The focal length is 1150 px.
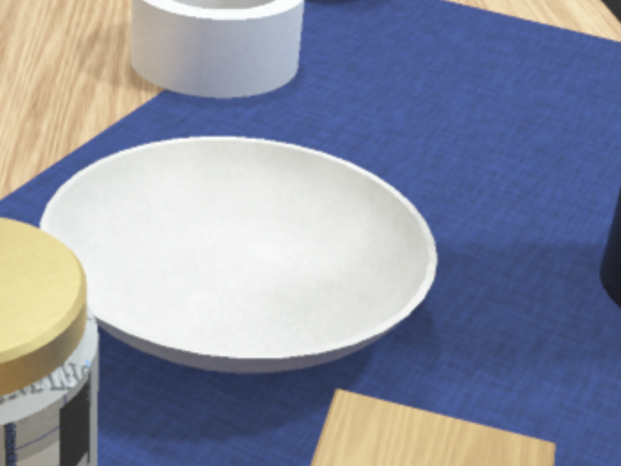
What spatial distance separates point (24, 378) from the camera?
0.305 meters

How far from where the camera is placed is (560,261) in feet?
1.761

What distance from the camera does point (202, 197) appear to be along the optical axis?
1.729ft

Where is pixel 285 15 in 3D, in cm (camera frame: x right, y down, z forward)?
(-1.4, -12.2, 63.7)

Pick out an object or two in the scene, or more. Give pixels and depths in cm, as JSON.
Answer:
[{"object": "bowl", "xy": [242, 252], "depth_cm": 50.9}]

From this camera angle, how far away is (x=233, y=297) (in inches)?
18.92

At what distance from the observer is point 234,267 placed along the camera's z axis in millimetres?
499

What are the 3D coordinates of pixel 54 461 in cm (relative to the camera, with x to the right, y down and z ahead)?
(-7.2, 6.4, 32.5)

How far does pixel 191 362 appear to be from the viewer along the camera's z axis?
0.411 m

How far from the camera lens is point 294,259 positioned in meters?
0.508

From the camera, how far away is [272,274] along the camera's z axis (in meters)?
0.498
